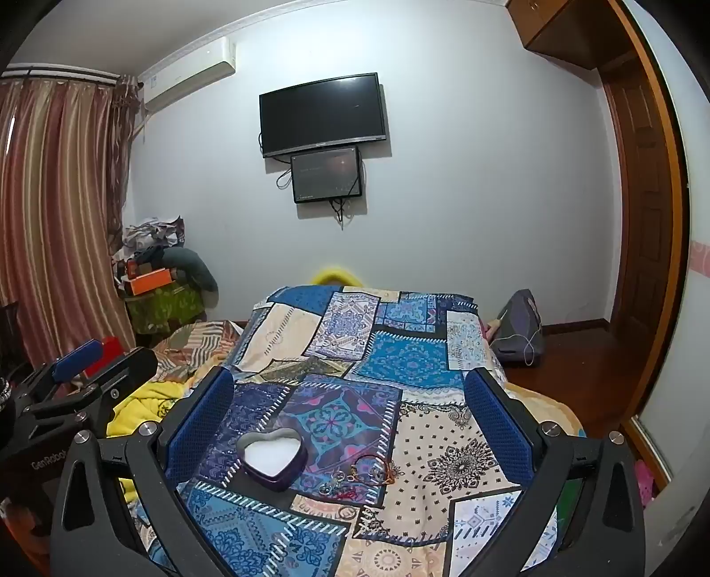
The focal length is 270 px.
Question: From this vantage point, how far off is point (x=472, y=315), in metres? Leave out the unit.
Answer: 0.831

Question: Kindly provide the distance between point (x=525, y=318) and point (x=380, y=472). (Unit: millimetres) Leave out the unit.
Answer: 1400

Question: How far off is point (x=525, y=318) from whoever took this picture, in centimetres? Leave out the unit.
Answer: 132.8

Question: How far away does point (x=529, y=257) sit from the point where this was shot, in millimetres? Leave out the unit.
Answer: 1434

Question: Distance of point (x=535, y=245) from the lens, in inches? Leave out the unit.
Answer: 55.2

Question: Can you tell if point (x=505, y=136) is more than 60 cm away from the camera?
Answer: yes

